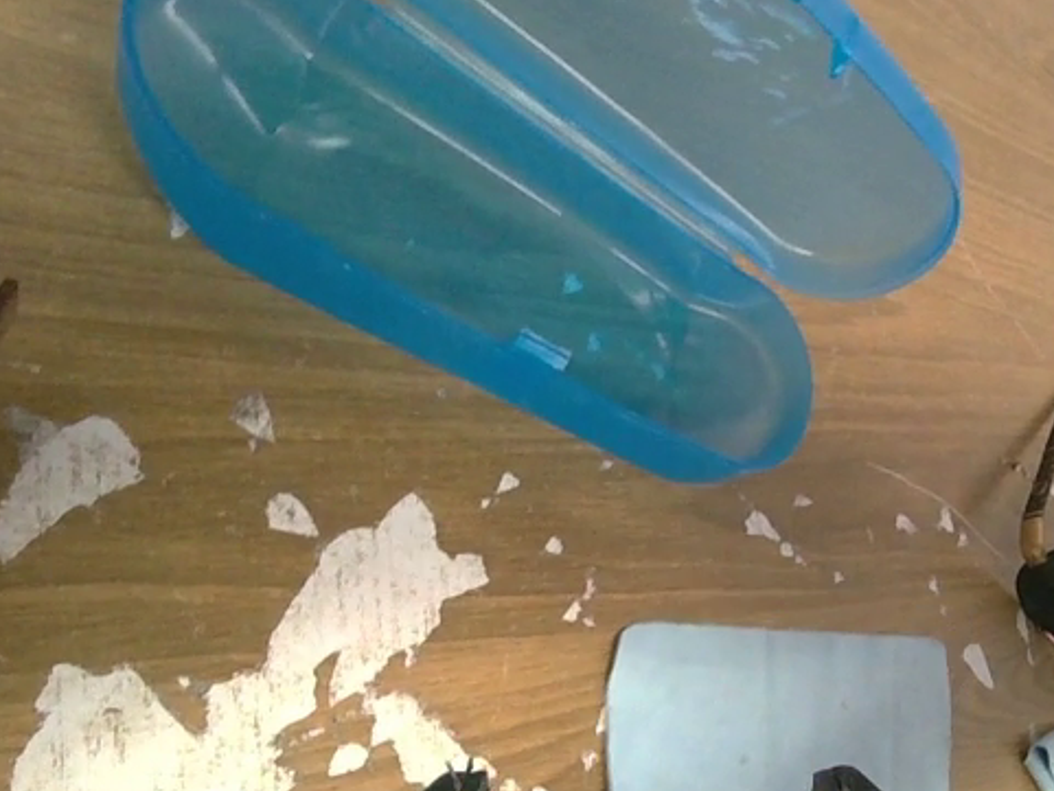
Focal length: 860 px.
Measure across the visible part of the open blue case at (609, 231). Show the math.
Real span ≈ 15.5 cm
Edges: (196, 231), (956, 231)
Span in the image = 956 - 196 = 760 px
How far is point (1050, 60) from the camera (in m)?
0.383
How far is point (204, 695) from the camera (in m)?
0.149
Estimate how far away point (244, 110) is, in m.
0.162
